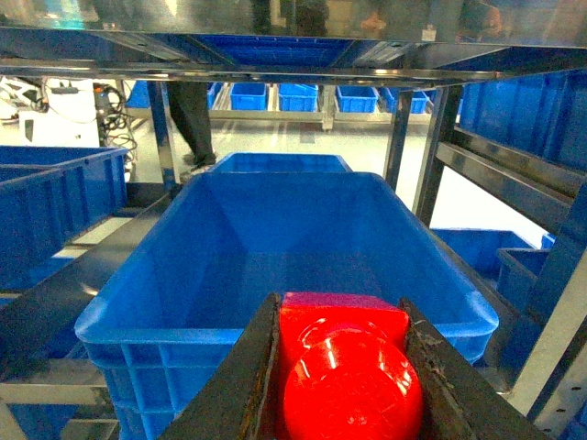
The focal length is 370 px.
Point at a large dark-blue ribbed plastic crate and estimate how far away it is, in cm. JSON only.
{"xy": [275, 248], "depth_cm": 72.0}
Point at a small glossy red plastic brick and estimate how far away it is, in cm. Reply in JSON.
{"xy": [348, 386], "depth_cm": 6.8}
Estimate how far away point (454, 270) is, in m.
0.35
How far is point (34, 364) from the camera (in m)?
0.44
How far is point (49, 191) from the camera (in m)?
0.72
